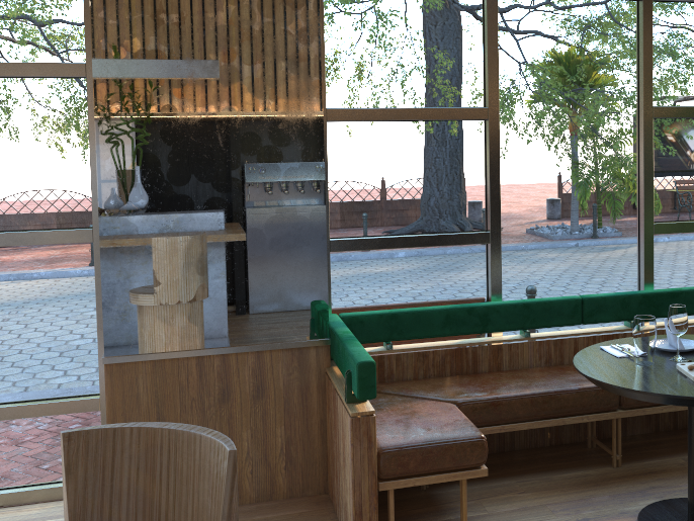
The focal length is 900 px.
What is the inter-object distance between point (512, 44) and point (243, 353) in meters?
2.23

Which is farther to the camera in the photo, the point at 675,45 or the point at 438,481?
the point at 675,45

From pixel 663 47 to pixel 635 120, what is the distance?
0.48m

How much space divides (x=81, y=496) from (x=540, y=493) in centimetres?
281

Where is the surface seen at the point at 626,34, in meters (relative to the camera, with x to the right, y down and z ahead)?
(1.63, -1.33, 5.06)

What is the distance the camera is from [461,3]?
4.88 meters

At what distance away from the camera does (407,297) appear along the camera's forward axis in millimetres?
5046

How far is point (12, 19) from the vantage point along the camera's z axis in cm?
457

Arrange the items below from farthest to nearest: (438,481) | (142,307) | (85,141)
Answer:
(85,141) > (142,307) > (438,481)

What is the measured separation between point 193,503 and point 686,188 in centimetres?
405

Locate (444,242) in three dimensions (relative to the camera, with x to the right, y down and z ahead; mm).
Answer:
(540, -99, 4982)

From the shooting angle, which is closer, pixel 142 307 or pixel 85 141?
pixel 142 307

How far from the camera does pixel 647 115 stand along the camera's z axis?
200 inches

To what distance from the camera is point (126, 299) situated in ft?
14.4

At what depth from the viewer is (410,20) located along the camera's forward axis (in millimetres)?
4854

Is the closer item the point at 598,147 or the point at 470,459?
the point at 470,459

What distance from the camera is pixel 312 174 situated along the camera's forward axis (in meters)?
4.44

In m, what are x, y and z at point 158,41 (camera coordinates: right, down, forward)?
(-0.86, -1.01, 4.26)

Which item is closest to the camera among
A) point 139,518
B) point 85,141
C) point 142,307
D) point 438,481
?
point 139,518

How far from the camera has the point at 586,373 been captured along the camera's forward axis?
375cm

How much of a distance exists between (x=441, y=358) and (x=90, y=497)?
9.65 ft

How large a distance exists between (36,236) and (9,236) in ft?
0.39

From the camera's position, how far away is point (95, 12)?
420 centimetres
